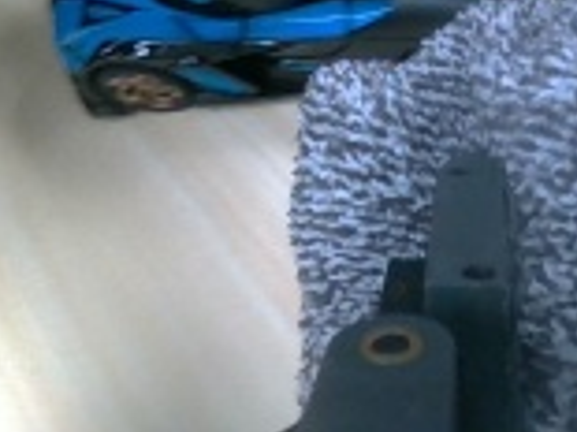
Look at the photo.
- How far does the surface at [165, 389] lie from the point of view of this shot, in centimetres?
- The camera is 19.0 cm from the surface at [165, 389].
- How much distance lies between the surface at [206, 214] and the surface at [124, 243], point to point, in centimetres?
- About 2.1 cm apart.
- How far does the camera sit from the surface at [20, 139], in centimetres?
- Maybe 23.6 cm.
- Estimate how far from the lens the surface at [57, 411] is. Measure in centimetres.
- Looks like 19.9 cm.
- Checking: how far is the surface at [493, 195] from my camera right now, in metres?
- About 0.079 m.
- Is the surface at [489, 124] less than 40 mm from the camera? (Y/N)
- N
